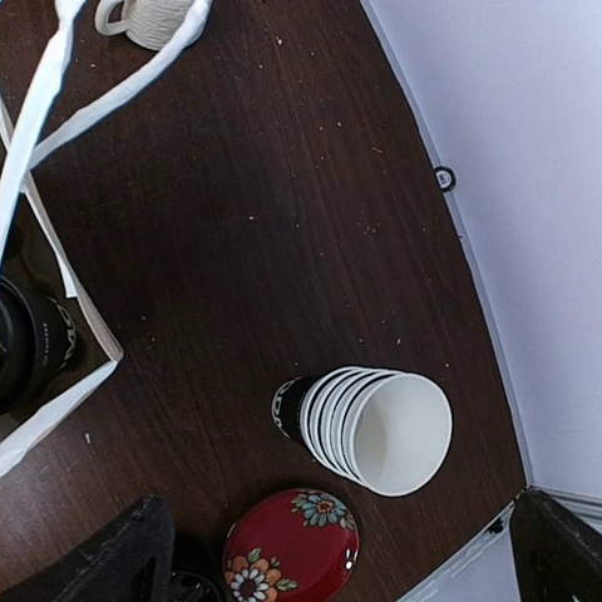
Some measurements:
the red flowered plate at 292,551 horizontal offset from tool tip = left 1.9 inches
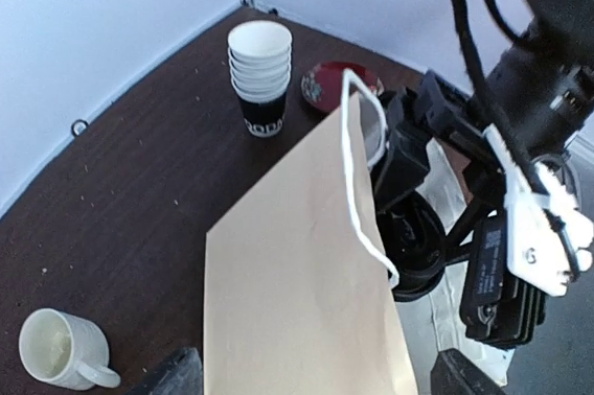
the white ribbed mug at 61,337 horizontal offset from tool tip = left 13.3 inches
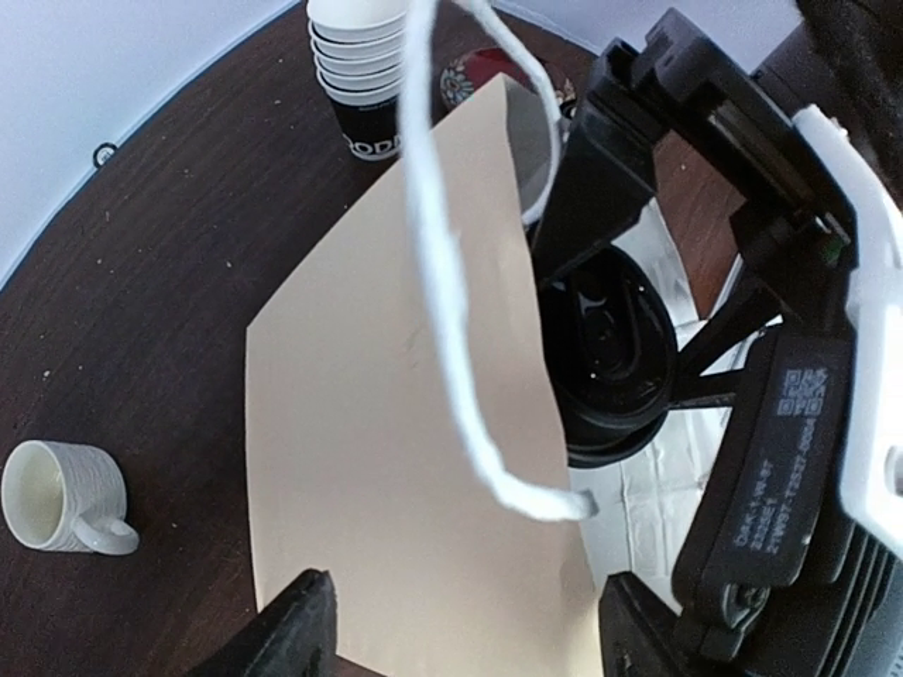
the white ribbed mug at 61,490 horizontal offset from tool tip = left 13.3 inches
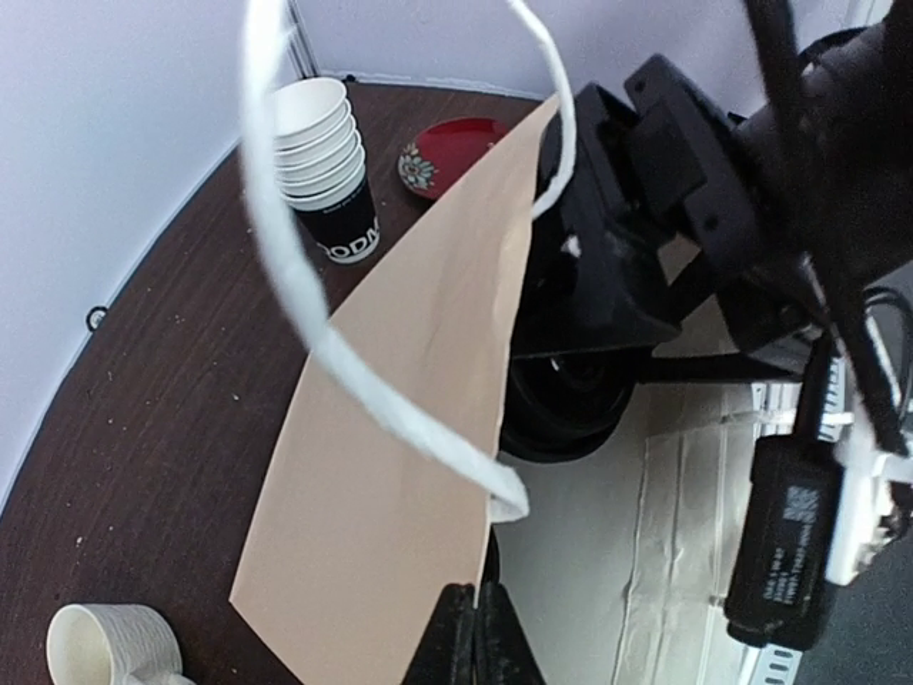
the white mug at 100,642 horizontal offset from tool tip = left 11.8 inches
